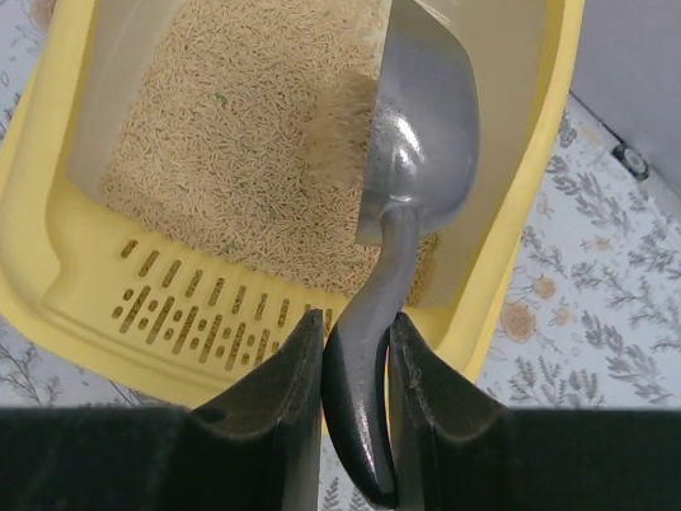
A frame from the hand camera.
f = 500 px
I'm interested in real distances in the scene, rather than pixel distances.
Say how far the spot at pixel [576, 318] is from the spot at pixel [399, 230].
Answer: Between the spot at pixel [576, 318] and the spot at pixel [399, 230], the distance is 30.1 cm.
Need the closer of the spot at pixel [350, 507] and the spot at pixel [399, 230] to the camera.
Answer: In the comparison between the spot at pixel [350, 507] and the spot at pixel [399, 230], the closer to the camera is the spot at pixel [399, 230].
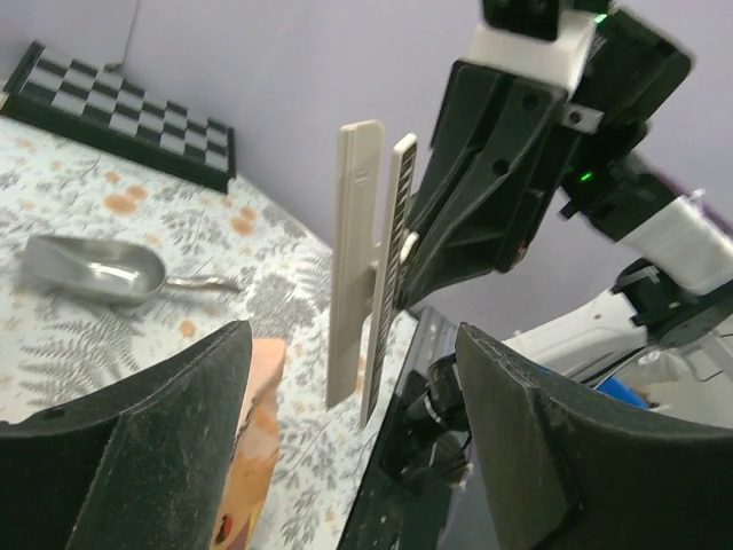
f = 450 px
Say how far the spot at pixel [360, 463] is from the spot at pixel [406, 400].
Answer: Between the spot at pixel [360, 463] and the spot at pixel [406, 400], the distance is 14.3 cm.
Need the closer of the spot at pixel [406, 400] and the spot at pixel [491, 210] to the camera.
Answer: In the comparison between the spot at pixel [406, 400] and the spot at pixel [491, 210], the closer to the camera is the spot at pixel [491, 210].
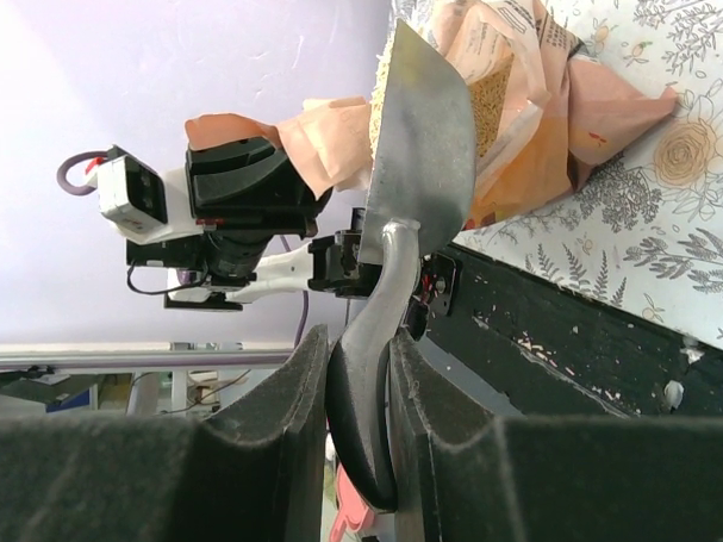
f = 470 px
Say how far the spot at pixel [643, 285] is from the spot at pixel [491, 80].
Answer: Between the spot at pixel [643, 285] and the spot at pixel [491, 80], the distance is 17.0 cm.
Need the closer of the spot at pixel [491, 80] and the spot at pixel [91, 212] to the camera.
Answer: In the comparison between the spot at pixel [491, 80] and the spot at pixel [91, 212], the closer to the camera is the spot at pixel [491, 80].
